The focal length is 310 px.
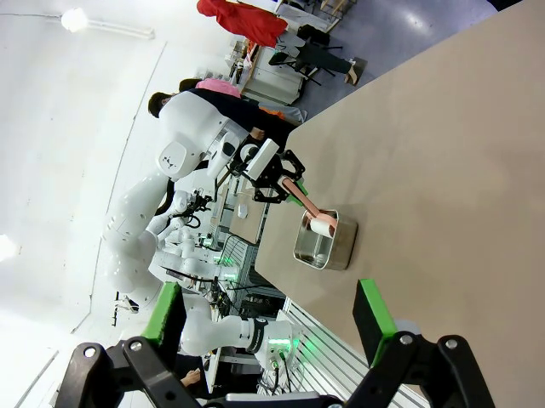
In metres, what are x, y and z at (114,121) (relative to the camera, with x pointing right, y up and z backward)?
(-2.096, 1.137, -3.610)

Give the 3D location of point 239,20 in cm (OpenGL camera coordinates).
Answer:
(-26.3, 145.5, -209.2)

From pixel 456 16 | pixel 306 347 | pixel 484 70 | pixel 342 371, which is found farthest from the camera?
pixel 456 16

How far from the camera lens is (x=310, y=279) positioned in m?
0.753

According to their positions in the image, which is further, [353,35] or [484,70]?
[353,35]

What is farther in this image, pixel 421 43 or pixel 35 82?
pixel 35 82

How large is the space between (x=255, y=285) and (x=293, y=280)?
1435mm

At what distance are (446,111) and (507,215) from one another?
221mm

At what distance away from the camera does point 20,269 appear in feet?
10.537

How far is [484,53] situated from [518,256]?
31.9cm

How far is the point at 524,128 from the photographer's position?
290mm

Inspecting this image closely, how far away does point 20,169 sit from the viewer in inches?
123.53

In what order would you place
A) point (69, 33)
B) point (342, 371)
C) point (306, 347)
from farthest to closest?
point (69, 33) → point (306, 347) → point (342, 371)

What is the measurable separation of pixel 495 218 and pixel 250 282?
199.1 centimetres

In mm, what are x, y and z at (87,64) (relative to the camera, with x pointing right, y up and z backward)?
(-2549, 1972, -3376)

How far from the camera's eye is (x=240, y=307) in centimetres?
209.6

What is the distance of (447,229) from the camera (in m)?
0.394

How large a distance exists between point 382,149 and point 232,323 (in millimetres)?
739

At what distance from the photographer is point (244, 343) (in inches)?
38.80

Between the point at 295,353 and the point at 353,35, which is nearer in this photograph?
the point at 295,353

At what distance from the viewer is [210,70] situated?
4025mm

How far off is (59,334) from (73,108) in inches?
120.46

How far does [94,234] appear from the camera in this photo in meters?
3.612
